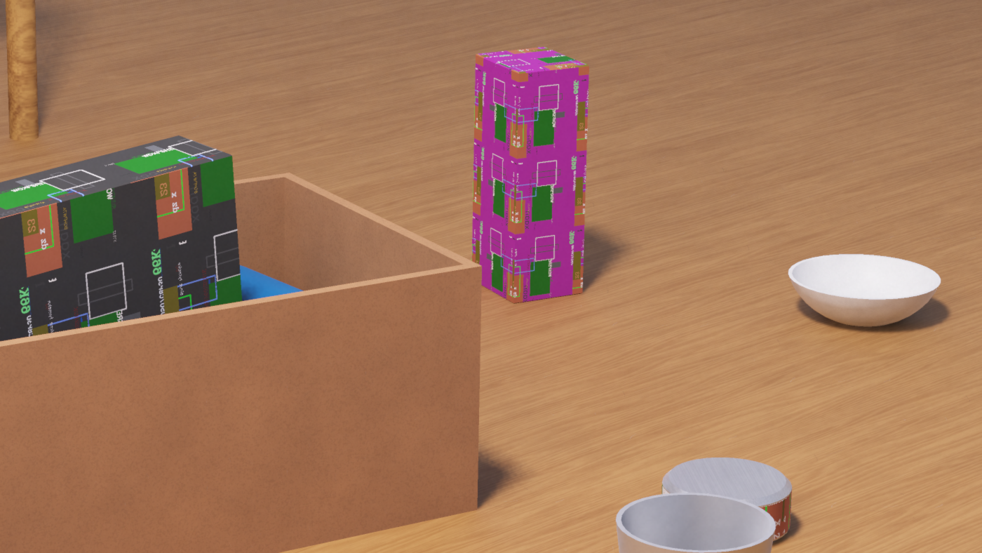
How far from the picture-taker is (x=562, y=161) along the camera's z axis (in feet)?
7.991

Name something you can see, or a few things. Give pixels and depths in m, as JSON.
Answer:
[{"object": "box", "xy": [529, 172], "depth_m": 2.424}]

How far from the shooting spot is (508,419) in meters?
2.190

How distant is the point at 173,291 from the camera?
1990 mm

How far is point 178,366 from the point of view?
1866 mm

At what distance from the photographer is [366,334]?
1935mm

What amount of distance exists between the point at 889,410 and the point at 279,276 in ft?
1.500

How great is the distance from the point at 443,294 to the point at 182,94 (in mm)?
1192

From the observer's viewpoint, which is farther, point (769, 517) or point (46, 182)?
point (46, 182)

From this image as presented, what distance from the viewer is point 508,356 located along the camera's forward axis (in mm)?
2324

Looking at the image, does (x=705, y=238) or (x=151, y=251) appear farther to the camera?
(x=705, y=238)

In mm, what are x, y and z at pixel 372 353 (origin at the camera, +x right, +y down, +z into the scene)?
(-76, 49, 1941)

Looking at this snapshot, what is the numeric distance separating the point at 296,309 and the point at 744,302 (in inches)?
25.71

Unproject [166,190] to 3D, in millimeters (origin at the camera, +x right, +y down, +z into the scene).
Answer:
(-210, -56, 1966)

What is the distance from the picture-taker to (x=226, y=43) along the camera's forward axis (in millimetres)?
3325

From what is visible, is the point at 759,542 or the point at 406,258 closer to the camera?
the point at 759,542

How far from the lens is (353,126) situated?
298.7cm

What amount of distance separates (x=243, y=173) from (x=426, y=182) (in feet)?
0.563
